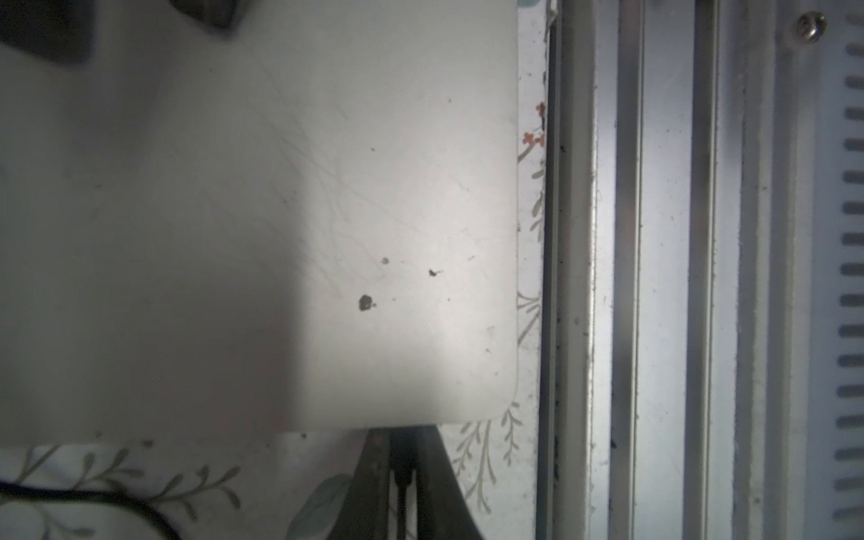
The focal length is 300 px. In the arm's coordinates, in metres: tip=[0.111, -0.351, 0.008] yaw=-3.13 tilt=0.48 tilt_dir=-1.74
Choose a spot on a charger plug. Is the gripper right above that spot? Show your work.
Charger plug: at (402, 461)
Where the gripper would land: (412, 438)
Error right in the picture: about -0.003 m
Error up in the picture: about -0.002 m
Picture right, in the arm's axes = (cos(yaw), sin(yaw)) = (cos(-3.13), sin(-3.13)) = (-1.000, -0.012)
Picture up, in the arm's axes = (-sin(yaw), cos(yaw)) = (0.012, -1.000)
Move = error right * picture right + error up * picture up = -0.003 * (-1.000, -0.012) + (-0.002) * (0.012, -1.000) = (0.003, 0.002) m
New position = tip + move = (0.111, -0.351) + (0.003, 0.002) = (0.114, -0.349) m
Distance to move = sqrt(0.003^2 + 0.002^2) = 0.004 m
Lined up (within 0.02 m)? 0.004 < 0.02, so yes
